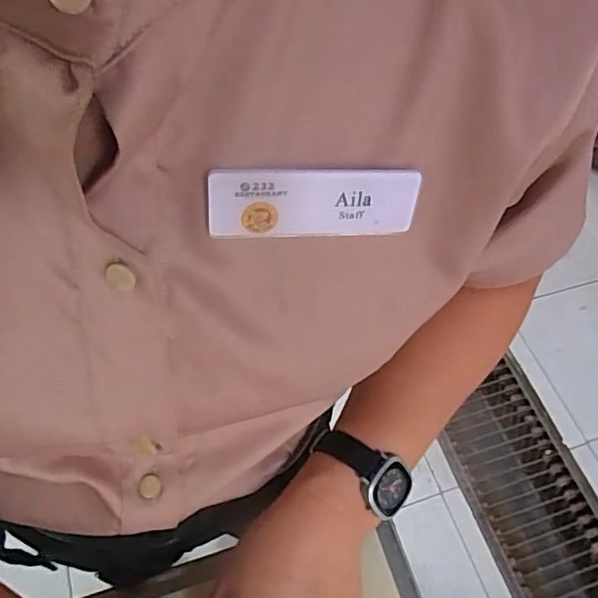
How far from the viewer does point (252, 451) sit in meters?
0.306

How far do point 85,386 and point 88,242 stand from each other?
0.056 meters

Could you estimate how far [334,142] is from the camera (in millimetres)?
191

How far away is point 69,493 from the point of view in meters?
0.293

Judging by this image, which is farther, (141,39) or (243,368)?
(243,368)

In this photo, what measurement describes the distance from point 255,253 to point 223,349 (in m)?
0.040

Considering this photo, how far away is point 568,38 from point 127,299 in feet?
0.582

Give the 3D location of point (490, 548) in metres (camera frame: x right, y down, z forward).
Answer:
(0.436, 0.568, 1.258)

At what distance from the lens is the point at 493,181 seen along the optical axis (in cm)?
19.9

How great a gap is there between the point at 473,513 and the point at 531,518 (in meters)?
0.307

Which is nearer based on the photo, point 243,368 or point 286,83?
point 286,83

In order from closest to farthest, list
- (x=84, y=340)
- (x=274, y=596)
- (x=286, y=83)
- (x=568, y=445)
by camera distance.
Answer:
(x=286, y=83), (x=84, y=340), (x=274, y=596), (x=568, y=445)

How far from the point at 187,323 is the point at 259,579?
0.171 meters

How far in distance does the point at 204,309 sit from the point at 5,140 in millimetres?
87

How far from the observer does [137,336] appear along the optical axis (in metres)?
0.211

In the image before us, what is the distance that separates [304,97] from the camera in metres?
0.181

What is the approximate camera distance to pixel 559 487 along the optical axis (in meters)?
1.421

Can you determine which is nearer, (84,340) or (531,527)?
(84,340)

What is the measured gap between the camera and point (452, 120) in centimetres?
19.0

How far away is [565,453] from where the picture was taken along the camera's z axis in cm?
141.3

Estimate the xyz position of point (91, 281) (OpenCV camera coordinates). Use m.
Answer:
(-0.074, -0.006, 0.198)

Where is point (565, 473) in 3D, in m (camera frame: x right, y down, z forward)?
(0.676, 0.443, 1.403)

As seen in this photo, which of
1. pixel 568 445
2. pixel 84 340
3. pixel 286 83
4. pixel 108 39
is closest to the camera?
pixel 108 39
